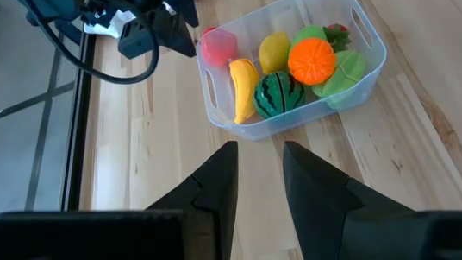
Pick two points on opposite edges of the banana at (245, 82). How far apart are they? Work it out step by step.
Actual span ≈ 7.7 cm
Edge pixels: (243, 59), (248, 118)
Apparent span = √((248 − 243)² + (118 − 59)²) = 59 px
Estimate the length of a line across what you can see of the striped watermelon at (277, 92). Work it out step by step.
Actual span ≈ 4.9 cm
Edge pixels: (271, 73), (284, 112)
Apparent span = √((284 − 271)² + (112 − 73)²) = 41 px
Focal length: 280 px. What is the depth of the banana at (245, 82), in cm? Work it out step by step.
Depth = focal length × actual span ÷ apparent span = 280 × 7.7 ÷ 59 = 36.5 cm
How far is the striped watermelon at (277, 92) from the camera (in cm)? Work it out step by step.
Depth = focal length × actual span ÷ apparent span = 280 × 4.9 ÷ 41 = 33.5 cm
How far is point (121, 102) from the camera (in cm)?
48.5
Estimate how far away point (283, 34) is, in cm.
36.8
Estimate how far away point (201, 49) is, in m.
0.394
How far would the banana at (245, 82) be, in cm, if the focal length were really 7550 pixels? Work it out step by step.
Depth = focal length × actual span ÷ apparent span = 7550 × 7.7 ÷ 59 = 985.3 cm
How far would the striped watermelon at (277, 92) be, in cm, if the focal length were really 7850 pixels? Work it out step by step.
Depth = focal length × actual span ÷ apparent span = 7850 × 4.9 ÷ 41 = 938.2 cm
